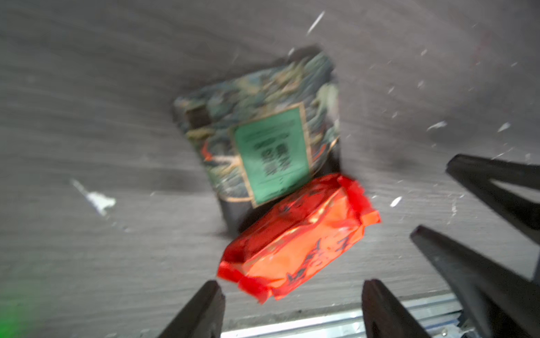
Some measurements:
Query: What's the spatial distance between the spot at (166, 167) and the spot at (203, 181)? Report lengths in millimeters. Number only.
Result: 19
Query: What's the depth to the spot at (166, 167)? Report lengths in millimeters. Number only.
Result: 115
Query: How far does the dark patterned green-label sachet seen at (266, 133) lie from the point of view of this shot? Report lengths in millimeters. Number only.
Result: 110
Query: Compare the depth of the spot at (483, 103) and the spot at (203, 181); which is closer to the camera?
Result: spot at (203, 181)
Query: Distance of the spot at (254, 187) from camera < 67 mm? Yes or no?
Result: no
Query: Find the distance between the spot at (196, 161) and the camera. Report lengths in millimeters. Number only.
Result: 118
